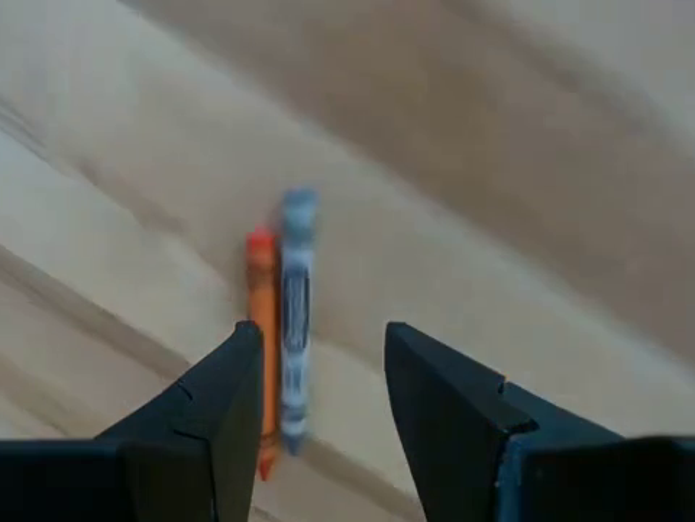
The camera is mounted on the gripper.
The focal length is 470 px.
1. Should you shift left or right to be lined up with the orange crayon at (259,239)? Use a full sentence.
To center on the orange crayon at (259,239), the arm must translate left.
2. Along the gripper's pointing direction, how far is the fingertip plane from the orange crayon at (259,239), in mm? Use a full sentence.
The forward distance from the fingertips along the approach axis to the orange crayon at (259,239) is 34 millimeters.
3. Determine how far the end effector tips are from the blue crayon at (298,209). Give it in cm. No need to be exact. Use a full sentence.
The straight-line distance between the gripper tips and the blue crayon at (298,209) is 4 centimeters.
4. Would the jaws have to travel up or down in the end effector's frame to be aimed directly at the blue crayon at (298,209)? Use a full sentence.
For pointing at the blue crayon at (298,209), the required vertical shift in gripper coordinates is up.
